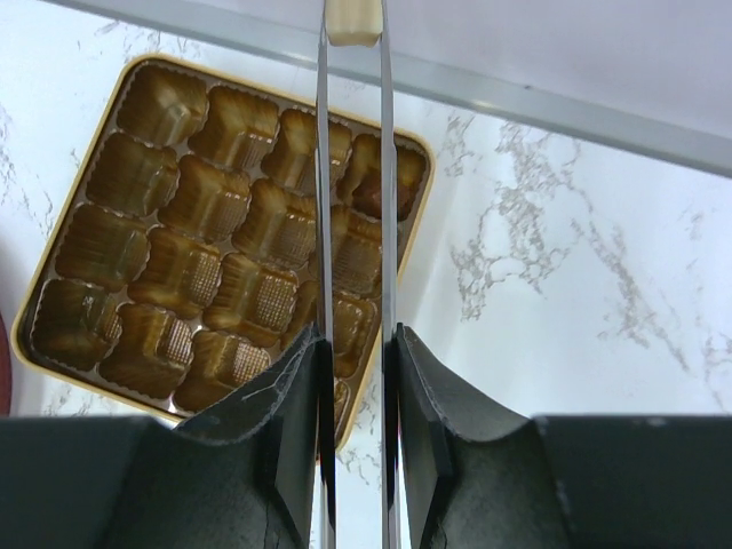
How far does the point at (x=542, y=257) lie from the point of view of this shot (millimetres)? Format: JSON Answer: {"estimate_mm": 291}
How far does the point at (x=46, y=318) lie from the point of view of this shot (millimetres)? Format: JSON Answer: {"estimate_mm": 241}
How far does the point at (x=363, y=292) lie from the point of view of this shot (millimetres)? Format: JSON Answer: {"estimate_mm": 275}
